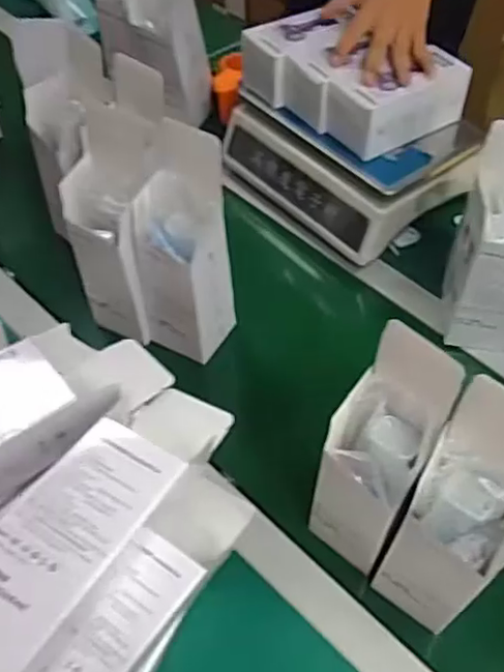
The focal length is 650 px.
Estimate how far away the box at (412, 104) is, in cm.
79.4
